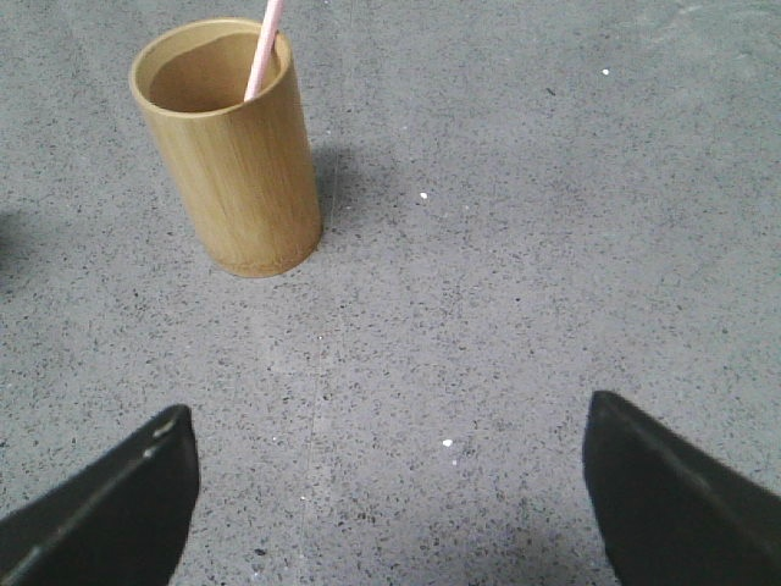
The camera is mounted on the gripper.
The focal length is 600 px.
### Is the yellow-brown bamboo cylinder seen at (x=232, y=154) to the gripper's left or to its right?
left

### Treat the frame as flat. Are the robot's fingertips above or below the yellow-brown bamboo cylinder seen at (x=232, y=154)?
below

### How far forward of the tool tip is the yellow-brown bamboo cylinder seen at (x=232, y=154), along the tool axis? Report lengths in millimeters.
202 millimeters

